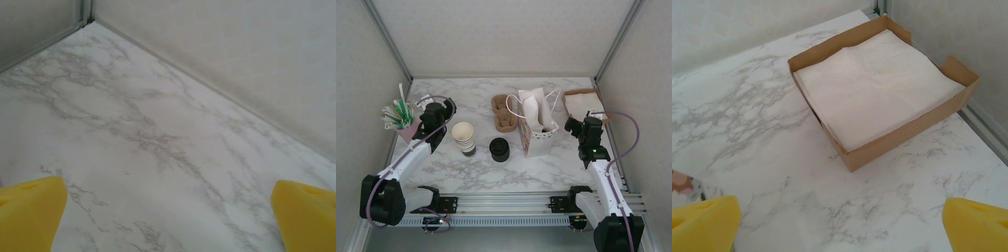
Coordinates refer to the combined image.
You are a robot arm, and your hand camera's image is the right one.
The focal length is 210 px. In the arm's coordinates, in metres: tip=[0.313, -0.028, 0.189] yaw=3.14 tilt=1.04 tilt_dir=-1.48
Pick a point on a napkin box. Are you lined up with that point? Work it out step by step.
Napkin box: pixel (882, 94)
Going straight down, the gripper lands at: (864, 245)
Error right in the image ≈ 0.040 m
Error up in the image ≈ 0.192 m
Image right, in the arm's axes = (cos(yaw), sin(yaw)) = (cos(3.14), sin(3.14)) = (-1.000, 0.002)
Image up, in the arm's axes = (-sin(yaw), cos(yaw)) = (-0.002, -1.000)
Move = error right × image right + error up × image up = 0.040 × (-1.000, 0.002) + 0.192 × (-0.002, -1.000) = (-0.040, -0.192) m
New position = tip + move = (0.313, -0.028) + (-0.040, -0.192) = (0.273, -0.220) m
Distance to move = √((-0.040)² + (-0.192)²) = 0.196 m
Lined up (within 0.02 m)? 0.196 ≥ 0.02, so no
